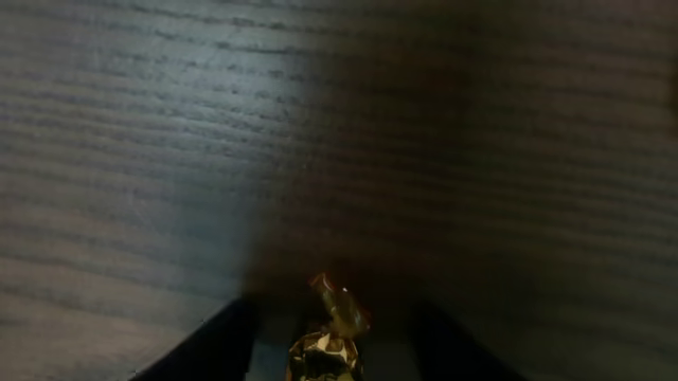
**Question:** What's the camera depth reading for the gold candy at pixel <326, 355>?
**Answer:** 0.085 meters

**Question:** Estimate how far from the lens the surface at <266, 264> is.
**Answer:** 0.092 meters

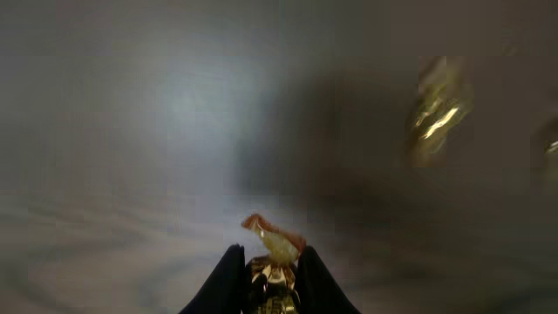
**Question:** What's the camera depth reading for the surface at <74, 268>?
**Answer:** 0.200 meters

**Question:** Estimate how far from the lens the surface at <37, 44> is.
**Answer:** 0.176 meters

